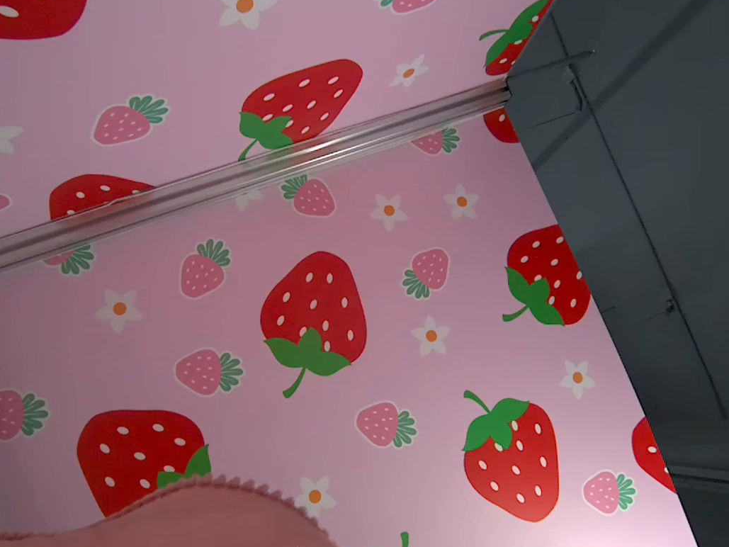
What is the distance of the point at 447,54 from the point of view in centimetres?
75.9

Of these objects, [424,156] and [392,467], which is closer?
[392,467]

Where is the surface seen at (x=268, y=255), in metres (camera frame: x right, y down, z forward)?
(-0.153, -0.020, 0.774)

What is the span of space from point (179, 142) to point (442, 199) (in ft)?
1.373

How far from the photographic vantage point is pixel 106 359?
27.42 inches

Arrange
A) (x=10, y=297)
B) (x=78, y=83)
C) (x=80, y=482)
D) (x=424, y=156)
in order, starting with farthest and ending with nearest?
(x=424, y=156) → (x=10, y=297) → (x=80, y=482) → (x=78, y=83)

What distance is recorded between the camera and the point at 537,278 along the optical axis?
82.0 centimetres

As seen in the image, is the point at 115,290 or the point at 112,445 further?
the point at 115,290

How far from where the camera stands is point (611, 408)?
2.540ft

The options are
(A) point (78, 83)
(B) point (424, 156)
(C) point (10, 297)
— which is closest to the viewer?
(A) point (78, 83)

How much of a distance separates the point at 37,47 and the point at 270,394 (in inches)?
18.15

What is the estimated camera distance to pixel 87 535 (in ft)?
0.289

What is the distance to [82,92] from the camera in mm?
543

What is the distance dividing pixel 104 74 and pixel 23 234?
30.7 cm

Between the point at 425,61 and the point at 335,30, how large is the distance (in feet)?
0.592

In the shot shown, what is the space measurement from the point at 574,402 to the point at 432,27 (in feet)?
1.891

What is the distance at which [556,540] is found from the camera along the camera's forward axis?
2.313ft

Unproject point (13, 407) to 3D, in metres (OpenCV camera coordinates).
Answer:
(-0.493, 0.178, 0.662)

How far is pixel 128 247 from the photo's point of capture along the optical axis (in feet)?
2.456

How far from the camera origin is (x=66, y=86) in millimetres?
528

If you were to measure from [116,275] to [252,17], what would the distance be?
1.330 feet

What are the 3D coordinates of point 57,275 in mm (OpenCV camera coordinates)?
(-455, 8, 723)

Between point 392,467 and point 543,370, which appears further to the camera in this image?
point 543,370
